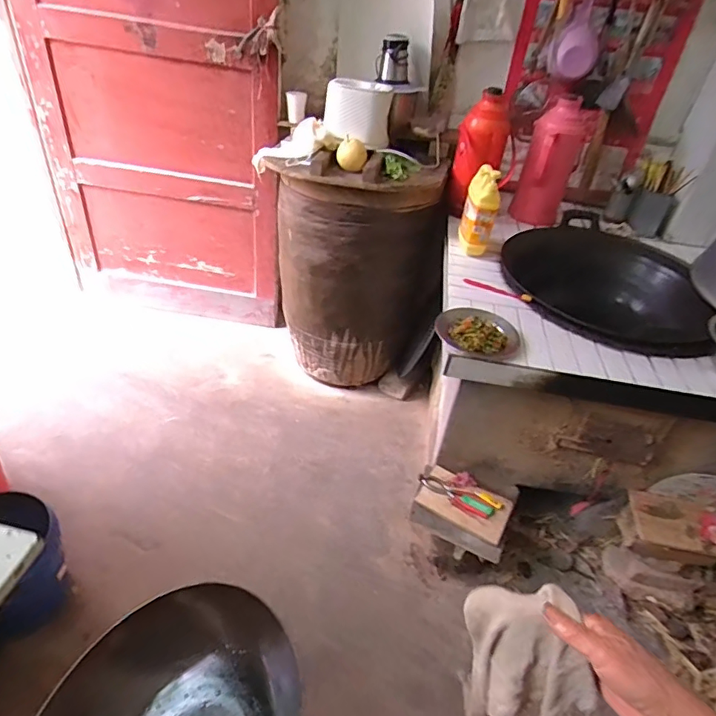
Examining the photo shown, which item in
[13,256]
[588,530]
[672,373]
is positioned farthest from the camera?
[13,256]

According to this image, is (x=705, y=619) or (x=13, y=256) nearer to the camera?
(x=705, y=619)

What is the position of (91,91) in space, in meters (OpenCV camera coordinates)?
(-0.842, -0.842, 1.617)

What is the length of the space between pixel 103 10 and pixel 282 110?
21.76 inches

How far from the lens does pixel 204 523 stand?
144.0 centimetres

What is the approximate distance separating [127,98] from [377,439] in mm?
1376

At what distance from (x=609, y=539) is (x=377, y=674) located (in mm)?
800

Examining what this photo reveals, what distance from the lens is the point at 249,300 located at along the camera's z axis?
80.96 inches

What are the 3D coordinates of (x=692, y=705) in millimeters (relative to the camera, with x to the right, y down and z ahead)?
(248, 258, 379)

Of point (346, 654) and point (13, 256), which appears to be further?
point (13, 256)

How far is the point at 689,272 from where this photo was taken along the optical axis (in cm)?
148.3

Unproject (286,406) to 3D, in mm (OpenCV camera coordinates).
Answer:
(-252, 171, 1804)

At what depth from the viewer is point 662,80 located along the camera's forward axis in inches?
55.28

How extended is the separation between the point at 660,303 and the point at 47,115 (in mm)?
2002

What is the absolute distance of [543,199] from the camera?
5.091 ft

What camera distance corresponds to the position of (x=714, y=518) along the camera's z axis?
1339 mm

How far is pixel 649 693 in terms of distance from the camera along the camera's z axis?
39.5cm

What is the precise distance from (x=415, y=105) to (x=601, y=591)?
150.7 centimetres

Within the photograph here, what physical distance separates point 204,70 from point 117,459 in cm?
120.6

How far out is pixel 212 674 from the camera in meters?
0.543

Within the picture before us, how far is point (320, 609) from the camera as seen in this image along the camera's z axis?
129.8 centimetres

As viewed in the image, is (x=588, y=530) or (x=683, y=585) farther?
(x=588, y=530)

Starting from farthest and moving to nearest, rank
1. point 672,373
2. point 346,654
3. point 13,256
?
1. point 13,256
2. point 346,654
3. point 672,373
